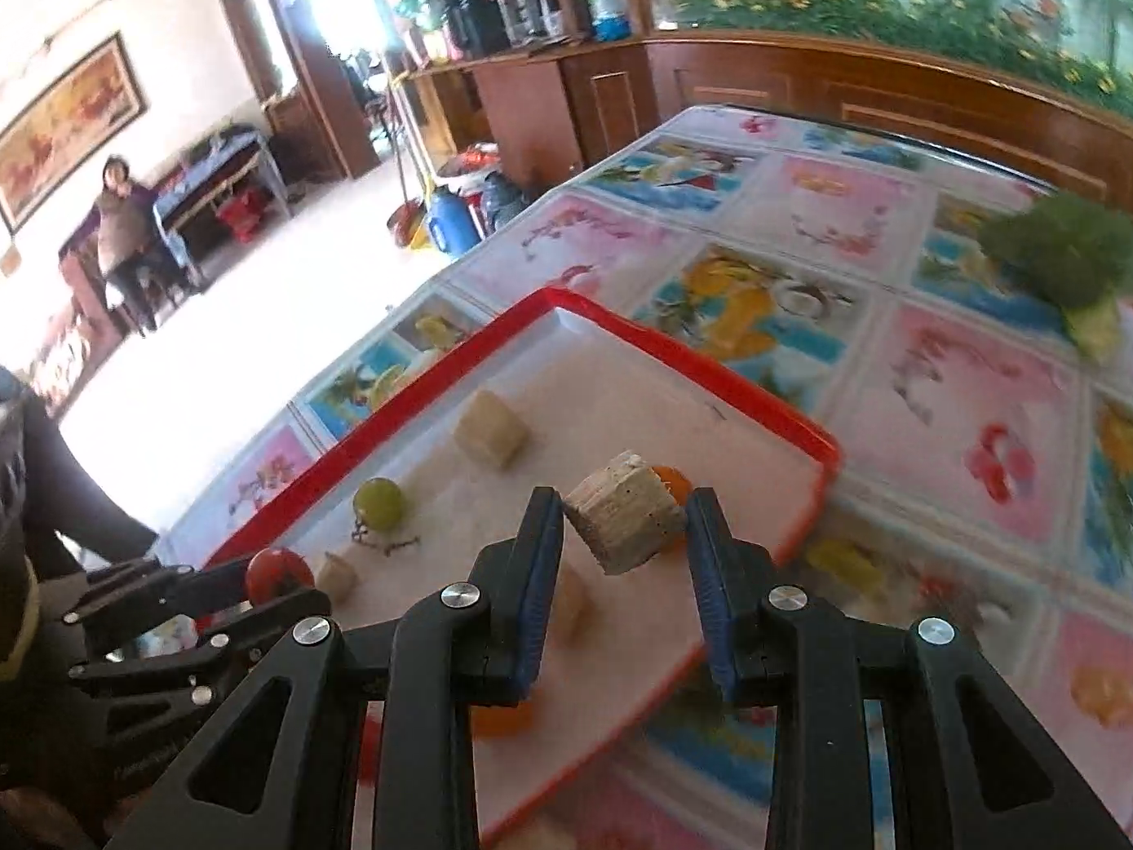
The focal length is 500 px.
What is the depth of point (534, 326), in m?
0.300
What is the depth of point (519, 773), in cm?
14.1
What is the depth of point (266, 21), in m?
2.623
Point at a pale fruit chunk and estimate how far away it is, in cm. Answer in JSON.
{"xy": [626, 521], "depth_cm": 11.0}
